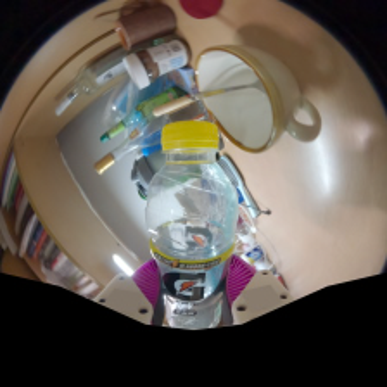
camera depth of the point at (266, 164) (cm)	22.6
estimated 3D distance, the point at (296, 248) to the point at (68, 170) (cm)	76.7
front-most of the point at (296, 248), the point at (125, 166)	point at (296, 248)
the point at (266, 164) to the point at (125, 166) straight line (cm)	51.7
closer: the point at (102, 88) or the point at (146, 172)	point at (146, 172)
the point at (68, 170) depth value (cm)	43.1
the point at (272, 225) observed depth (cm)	32.7
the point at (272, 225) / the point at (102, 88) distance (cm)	72.1
